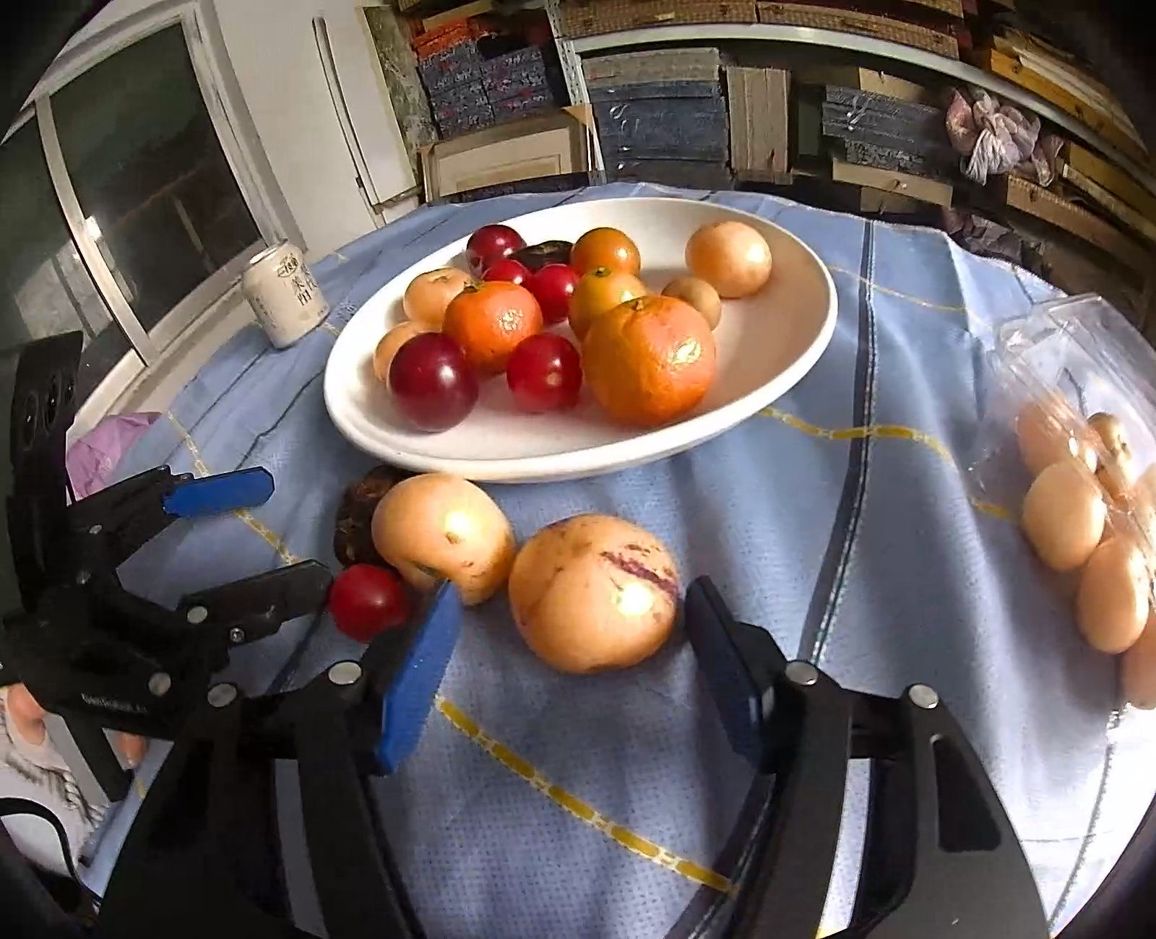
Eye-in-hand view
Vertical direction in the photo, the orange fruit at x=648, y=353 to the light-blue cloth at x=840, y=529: down.
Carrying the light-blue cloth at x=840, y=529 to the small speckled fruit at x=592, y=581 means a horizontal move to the left in the frame.
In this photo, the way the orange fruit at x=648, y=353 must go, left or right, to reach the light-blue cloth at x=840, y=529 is right.
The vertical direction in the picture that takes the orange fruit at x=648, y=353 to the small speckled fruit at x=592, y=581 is down.
